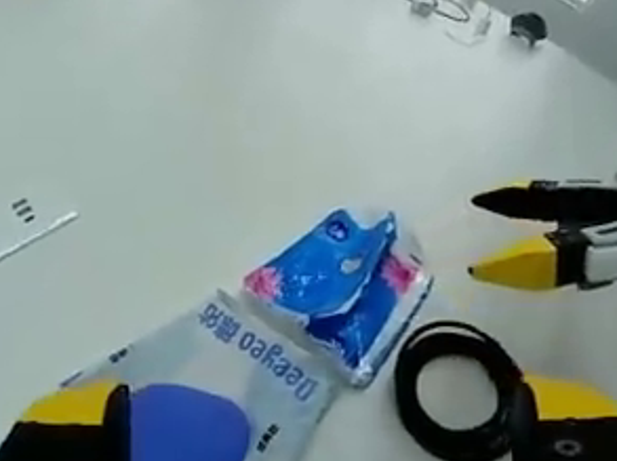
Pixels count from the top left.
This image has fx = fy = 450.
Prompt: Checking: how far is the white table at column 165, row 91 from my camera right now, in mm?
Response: 461 mm

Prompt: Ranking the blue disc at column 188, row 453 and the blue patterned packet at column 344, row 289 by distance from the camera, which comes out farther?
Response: the blue patterned packet

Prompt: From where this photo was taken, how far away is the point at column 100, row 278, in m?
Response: 0.290 m

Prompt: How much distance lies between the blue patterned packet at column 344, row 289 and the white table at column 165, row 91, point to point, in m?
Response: 0.306 m

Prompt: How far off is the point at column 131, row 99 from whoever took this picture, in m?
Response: 0.436 m

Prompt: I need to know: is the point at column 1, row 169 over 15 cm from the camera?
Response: yep

